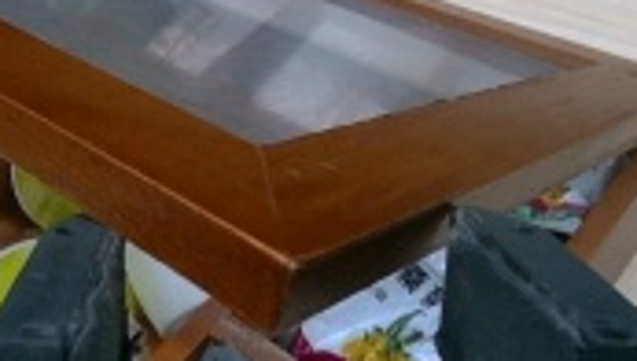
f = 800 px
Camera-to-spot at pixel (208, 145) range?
~101 mm
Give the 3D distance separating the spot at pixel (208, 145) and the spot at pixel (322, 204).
~19 mm
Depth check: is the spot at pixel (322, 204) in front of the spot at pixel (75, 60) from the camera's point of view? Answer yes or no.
Yes
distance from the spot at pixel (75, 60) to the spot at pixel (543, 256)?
~88 mm
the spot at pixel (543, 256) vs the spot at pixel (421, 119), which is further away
The spot at pixel (421, 119)
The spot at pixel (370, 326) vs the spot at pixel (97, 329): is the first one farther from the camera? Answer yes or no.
Yes
